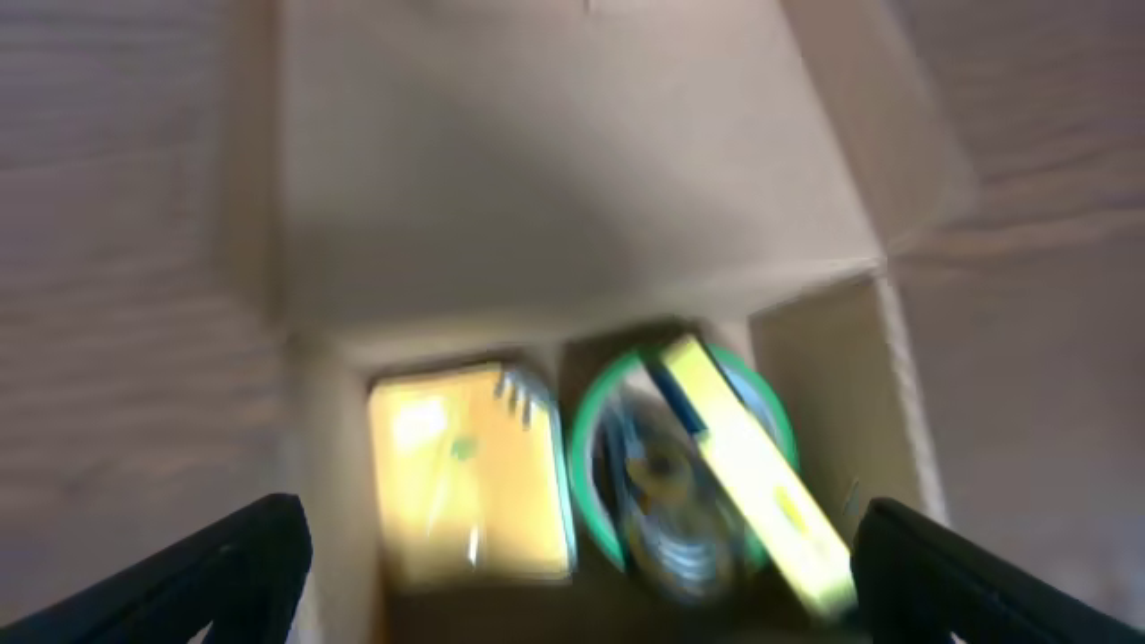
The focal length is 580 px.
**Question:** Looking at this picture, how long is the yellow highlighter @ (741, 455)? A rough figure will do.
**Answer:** Approx. 11 cm.

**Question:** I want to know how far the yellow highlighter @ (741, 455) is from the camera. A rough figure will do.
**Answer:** Approx. 21 cm.

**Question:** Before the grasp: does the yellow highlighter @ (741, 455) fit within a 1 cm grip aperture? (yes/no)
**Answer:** No.

